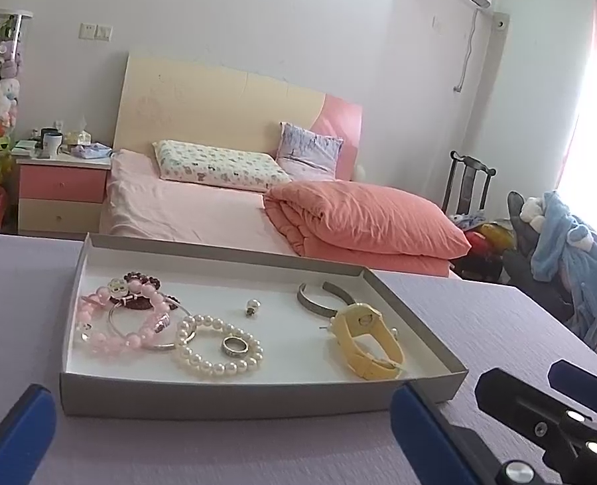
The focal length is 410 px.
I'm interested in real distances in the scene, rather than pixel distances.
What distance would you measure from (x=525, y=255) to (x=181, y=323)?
218.9cm

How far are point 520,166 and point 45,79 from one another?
10.224 feet

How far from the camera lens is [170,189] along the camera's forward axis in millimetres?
1671

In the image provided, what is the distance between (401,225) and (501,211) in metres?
1.81

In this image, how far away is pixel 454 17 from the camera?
2.68 m

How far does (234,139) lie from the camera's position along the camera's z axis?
226.8 centimetres

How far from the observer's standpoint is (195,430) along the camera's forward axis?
231 mm

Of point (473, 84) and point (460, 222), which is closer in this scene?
point (460, 222)

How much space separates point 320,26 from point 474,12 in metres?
1.50

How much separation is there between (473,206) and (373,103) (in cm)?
104.0

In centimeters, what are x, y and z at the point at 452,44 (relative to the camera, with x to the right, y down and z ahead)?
(125.8, -153.6, 276.3)

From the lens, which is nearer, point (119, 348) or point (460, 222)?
point (119, 348)

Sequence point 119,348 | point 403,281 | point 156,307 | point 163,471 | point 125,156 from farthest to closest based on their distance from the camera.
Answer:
1. point 125,156
2. point 403,281
3. point 156,307
4. point 119,348
5. point 163,471

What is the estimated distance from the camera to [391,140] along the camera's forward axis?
2850 mm

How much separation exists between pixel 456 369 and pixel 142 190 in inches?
59.55

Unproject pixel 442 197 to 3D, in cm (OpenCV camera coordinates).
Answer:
(116.1, -36.9, 311.1)

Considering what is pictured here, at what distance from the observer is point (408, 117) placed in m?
2.84

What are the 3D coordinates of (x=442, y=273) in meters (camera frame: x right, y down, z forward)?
(0.585, 0.115, 1.576)

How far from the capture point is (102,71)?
73.33 inches

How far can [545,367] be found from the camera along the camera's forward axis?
0.48 meters

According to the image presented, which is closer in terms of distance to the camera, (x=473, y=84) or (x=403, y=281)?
(x=403, y=281)

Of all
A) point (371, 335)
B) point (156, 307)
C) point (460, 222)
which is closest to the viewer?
point (156, 307)

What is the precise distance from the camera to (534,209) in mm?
1994
